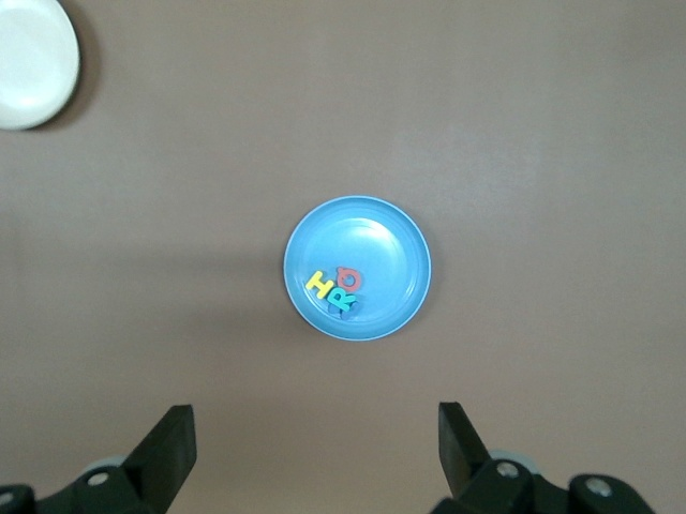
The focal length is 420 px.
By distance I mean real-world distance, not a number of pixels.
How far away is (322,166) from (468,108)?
21.1cm

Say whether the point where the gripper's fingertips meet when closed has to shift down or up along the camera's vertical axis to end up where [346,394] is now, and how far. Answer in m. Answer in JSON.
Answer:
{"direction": "down", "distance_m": 0.138}

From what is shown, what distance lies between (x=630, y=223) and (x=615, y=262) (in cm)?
5.6

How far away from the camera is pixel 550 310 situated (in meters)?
0.57

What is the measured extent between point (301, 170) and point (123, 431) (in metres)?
0.48

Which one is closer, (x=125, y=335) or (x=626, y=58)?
(x=626, y=58)

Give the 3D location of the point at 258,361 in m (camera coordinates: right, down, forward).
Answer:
(-0.126, 0.150, 0.604)

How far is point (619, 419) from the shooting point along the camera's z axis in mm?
580

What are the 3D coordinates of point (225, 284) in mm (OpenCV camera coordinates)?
(-172, 37, 596)

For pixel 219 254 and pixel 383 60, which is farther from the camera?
pixel 219 254

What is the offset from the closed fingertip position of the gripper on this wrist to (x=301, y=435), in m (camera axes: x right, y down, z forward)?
(-0.054, 0.202, 0.449)

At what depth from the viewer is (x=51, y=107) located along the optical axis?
56.8 centimetres

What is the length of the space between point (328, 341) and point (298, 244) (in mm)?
145

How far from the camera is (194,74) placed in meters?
0.57

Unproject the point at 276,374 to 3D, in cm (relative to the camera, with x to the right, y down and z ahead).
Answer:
(-10.1, 16.9, 60.5)

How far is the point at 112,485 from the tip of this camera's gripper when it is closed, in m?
0.08

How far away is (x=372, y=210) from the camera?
563 mm

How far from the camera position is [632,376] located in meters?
0.57

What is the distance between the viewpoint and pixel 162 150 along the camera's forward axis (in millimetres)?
583

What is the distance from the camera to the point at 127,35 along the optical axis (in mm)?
570

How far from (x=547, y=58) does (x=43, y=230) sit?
2.447ft

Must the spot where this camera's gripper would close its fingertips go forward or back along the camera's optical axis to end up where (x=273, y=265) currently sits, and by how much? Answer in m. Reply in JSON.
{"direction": "forward", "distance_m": 0.425}

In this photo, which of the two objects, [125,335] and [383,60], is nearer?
[383,60]

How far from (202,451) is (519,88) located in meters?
0.69

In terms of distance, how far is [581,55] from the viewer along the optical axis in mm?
535
